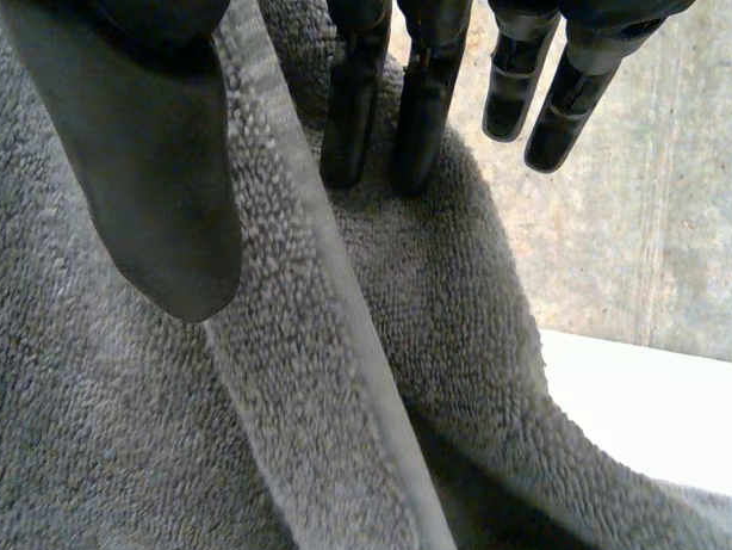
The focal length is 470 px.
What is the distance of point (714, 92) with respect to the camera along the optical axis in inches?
19.80

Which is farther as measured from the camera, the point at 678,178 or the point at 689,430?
the point at 678,178

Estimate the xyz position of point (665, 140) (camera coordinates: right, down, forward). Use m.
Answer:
(0.343, -0.154, 0.537)

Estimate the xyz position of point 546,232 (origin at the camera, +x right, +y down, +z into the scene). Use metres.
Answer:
(0.245, -0.058, 0.639)

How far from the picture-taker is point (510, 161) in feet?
2.170

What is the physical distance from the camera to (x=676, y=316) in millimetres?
547

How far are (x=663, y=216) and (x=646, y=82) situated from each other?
15.6 cm

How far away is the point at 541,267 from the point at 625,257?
105 millimetres

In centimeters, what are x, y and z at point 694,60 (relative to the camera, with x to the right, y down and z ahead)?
(35.9, -23.4, 51.2)

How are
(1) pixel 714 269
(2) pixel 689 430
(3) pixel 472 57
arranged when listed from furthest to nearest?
1. (3) pixel 472 57
2. (1) pixel 714 269
3. (2) pixel 689 430

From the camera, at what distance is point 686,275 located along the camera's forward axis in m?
0.537

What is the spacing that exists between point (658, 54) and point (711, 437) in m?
0.415

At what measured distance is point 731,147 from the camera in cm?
49.8

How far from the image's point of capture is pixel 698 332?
534mm

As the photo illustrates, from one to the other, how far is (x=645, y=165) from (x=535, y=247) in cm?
16.4

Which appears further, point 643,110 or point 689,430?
point 643,110

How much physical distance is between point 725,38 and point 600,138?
147 mm

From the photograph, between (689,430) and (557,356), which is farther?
(557,356)

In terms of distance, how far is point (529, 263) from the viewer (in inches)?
25.94

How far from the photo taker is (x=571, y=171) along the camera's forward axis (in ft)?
1.997

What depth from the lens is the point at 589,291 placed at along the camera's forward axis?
1.998ft

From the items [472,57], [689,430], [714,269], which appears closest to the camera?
[689,430]

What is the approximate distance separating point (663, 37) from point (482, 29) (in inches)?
9.31
